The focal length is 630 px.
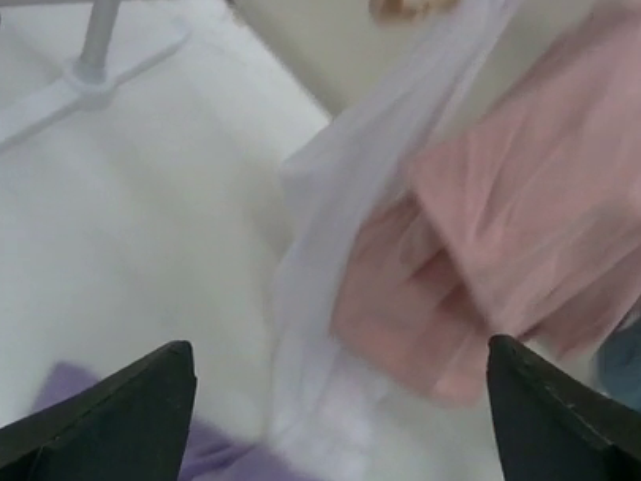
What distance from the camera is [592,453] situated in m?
0.077

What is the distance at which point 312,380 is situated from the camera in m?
0.596

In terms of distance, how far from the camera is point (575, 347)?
15.46 inches

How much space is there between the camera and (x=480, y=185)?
0.265m

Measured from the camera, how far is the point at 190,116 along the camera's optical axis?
778 millimetres

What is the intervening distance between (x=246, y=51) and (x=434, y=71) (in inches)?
23.01

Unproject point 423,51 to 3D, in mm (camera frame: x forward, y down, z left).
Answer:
(387, -116, -64)

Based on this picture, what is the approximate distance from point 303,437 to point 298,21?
624 millimetres

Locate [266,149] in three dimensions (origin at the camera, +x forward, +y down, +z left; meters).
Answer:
(0.800, -0.114, 0.067)

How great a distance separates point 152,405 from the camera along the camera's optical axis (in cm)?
12.1

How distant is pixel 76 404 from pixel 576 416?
7.9cm

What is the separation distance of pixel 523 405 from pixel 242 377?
499 mm

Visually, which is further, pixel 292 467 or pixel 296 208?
pixel 292 467

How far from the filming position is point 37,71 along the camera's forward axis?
0.719 meters

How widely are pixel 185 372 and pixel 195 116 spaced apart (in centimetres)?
67.3

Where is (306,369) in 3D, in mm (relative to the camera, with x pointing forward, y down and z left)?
(574, 119, 13)

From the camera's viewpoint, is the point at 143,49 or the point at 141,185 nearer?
the point at 141,185

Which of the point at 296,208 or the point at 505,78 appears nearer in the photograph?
the point at 296,208

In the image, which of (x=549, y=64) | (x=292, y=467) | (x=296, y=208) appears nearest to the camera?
(x=549, y=64)

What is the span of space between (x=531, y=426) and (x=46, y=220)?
0.584 metres

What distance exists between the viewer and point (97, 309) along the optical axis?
1.880 ft

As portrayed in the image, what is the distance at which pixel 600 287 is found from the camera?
0.353 m

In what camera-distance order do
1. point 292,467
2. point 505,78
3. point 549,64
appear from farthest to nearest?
point 505,78, point 292,467, point 549,64
